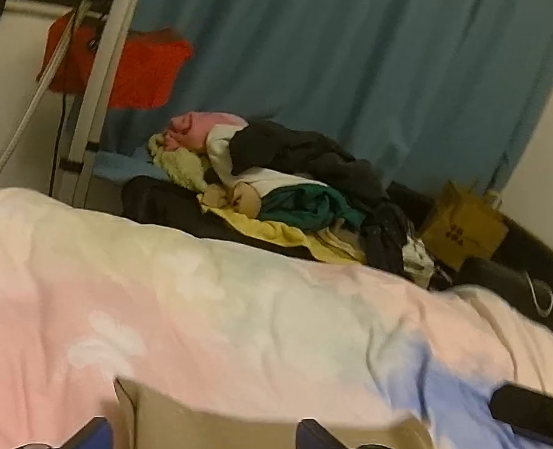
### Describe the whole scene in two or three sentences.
A bed or similar surface covered with a pastel tie-dye style fabric in pink, cream and blue fills the foreground, with a tan object at the bottom edge. Behind it is a messy pile of clothes in black, green, yellow, white and pink, with a brown paper bag to the right. A blue-grey curtain hangs in the background, and a metal pole and a red item are at the upper left.

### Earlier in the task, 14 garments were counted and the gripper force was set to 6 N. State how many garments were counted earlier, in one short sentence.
14 garments were counted earlier.

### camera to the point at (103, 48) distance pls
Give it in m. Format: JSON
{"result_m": 0.809}

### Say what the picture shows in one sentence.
The picture shows a heap of mixed clothes beyond a pastel-coloured fabric cover, in front of a blue-grey curtain.

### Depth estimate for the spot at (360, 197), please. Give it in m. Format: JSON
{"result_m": 1.253}

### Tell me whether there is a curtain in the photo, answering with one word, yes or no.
Yes

